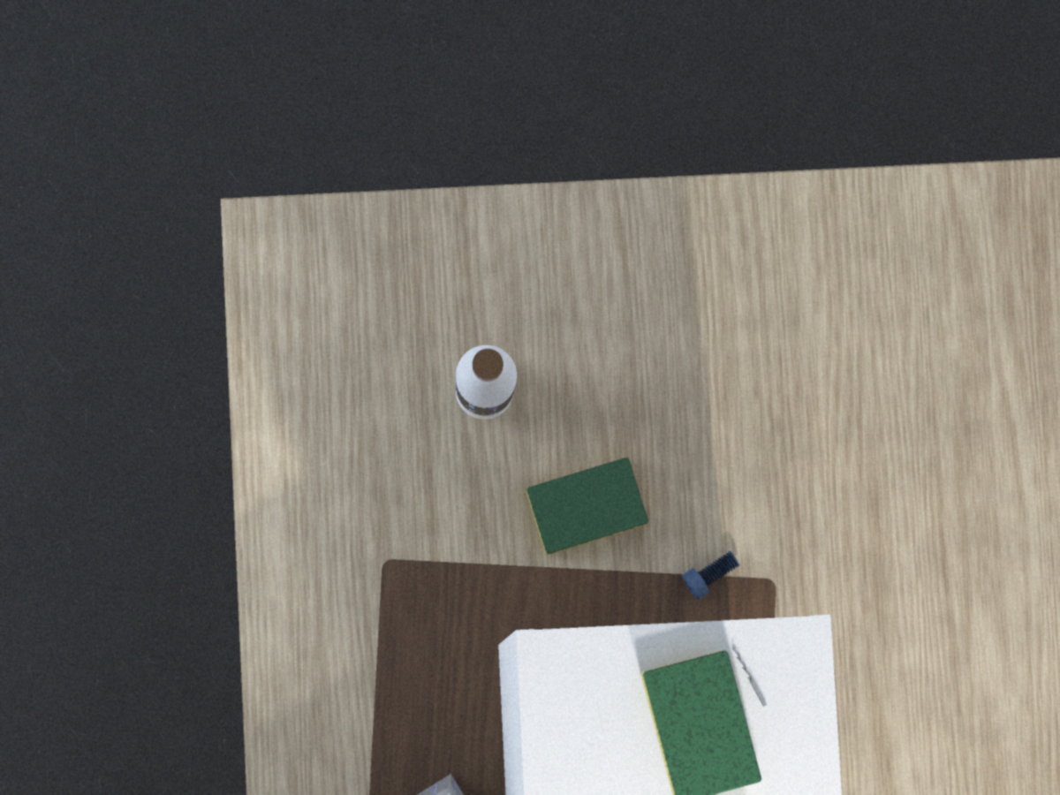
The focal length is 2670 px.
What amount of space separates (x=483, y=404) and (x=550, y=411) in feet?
0.518

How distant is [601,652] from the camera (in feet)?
6.693

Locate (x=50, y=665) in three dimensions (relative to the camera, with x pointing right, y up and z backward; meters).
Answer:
(-0.656, -0.367, -3.661)

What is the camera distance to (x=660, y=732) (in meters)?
2.007

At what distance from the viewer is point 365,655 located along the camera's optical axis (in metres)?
2.743

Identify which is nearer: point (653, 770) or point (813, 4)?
point (653, 770)

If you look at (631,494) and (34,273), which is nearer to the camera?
(631,494)

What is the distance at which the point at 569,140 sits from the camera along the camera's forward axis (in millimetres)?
3761

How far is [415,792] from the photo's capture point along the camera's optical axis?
2.729 metres

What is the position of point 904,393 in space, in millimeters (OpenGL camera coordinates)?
(390, 4, -2789)

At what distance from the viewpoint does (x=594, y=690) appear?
6.682 feet

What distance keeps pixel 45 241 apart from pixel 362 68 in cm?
50.5

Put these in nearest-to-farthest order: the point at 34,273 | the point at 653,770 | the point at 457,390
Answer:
the point at 653,770 → the point at 457,390 → the point at 34,273

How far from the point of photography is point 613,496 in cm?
274.0

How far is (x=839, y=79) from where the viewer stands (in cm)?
378.3

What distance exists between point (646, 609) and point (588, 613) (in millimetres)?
59

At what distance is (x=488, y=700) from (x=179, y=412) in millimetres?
1098
